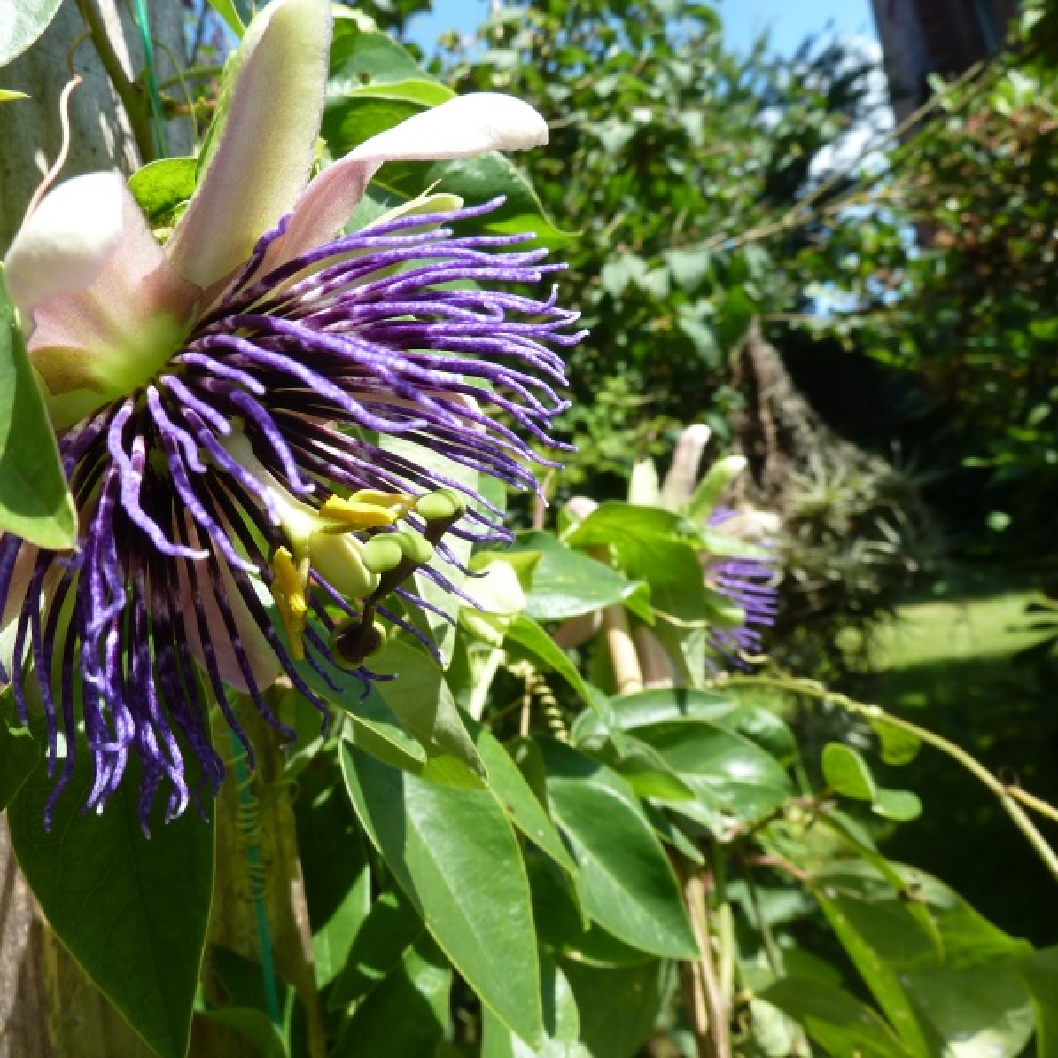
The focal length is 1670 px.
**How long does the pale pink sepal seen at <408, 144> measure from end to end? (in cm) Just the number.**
5.1

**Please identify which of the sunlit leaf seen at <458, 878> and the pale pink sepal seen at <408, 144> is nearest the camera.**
pale pink sepal

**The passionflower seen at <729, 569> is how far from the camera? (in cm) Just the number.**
59.1

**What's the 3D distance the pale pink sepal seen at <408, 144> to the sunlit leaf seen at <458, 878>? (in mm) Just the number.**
160

